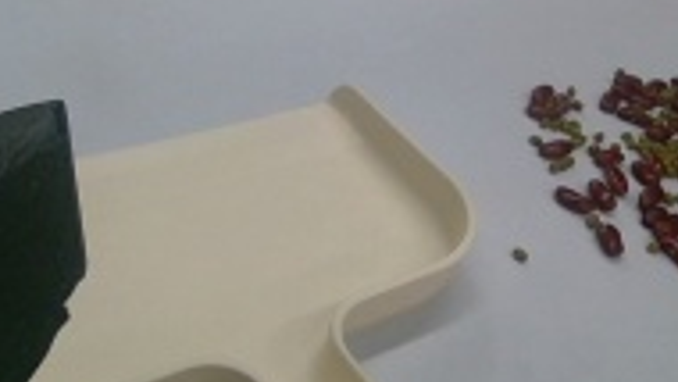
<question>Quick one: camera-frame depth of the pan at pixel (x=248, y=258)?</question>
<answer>24 cm</answer>
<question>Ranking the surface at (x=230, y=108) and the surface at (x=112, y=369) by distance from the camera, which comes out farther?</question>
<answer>the surface at (x=230, y=108)</answer>
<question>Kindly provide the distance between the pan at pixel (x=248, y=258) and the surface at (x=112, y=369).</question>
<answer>5 cm</answer>
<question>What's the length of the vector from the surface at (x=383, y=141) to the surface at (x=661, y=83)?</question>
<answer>18 cm</answer>
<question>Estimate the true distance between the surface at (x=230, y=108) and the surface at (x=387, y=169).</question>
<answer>7 cm</answer>
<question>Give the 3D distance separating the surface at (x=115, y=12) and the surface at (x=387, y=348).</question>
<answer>20 cm</answer>
